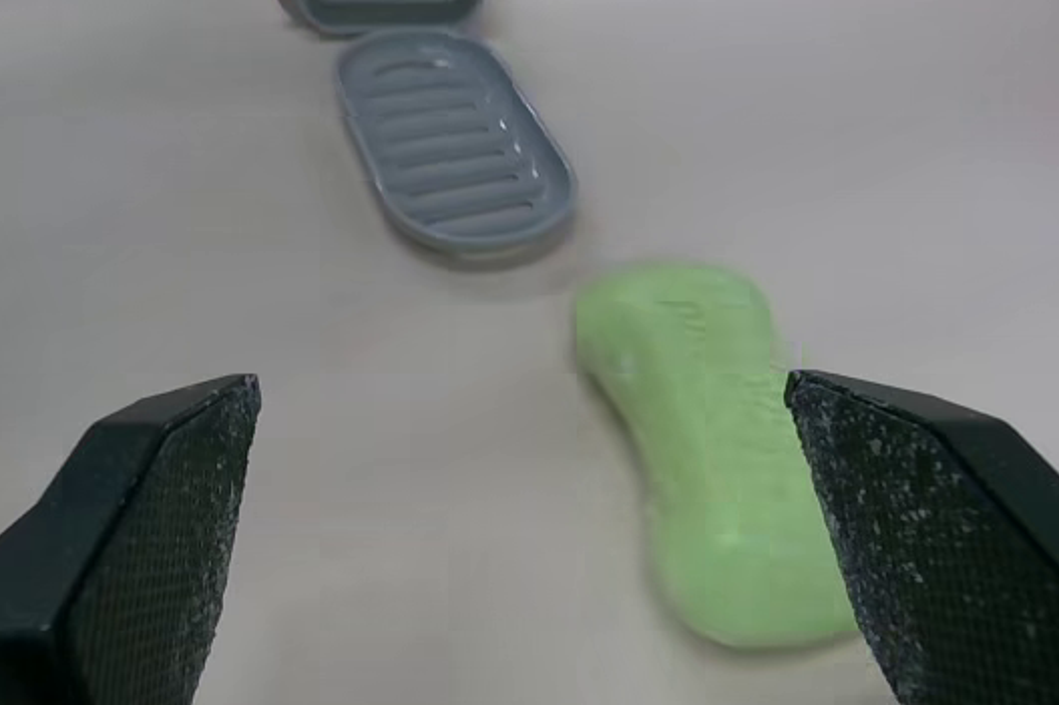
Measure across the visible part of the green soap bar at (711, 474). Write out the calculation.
Real size ~ 8.3 cm
Edges: (656, 262), (758, 650)
Apparent size = sqrt((758 - 656)**2 + (650 - 262)**2) = 401 px
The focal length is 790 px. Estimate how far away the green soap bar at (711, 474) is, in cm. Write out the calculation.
Depth = focal length * real size / apparent size = 790 * 8.3 / 401 = 16.4 cm
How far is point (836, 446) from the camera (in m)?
0.092
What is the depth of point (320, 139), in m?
0.233
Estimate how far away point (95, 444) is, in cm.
7.2
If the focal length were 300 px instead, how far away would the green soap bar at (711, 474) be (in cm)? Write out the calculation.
Depth = focal length * real size / apparent size = 300 * 8.3 / 401 = 6.2 cm
